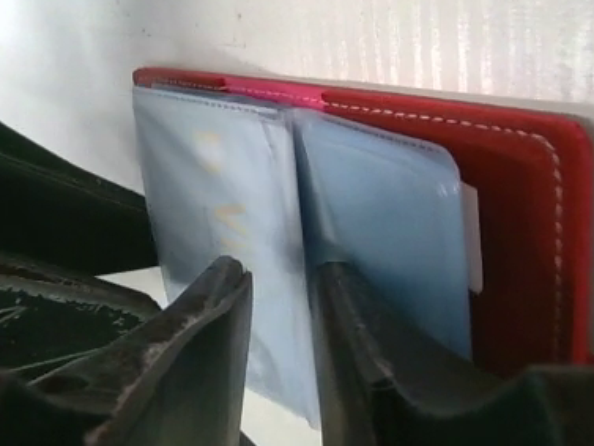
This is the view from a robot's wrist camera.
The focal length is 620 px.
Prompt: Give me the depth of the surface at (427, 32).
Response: ~0.107 meters.

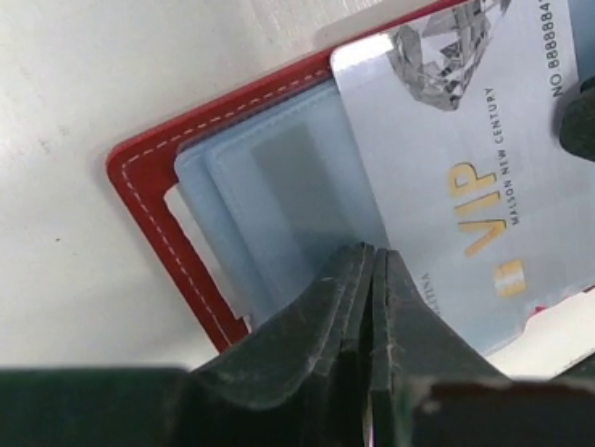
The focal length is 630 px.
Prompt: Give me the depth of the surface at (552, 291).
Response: ~0.166 meters.

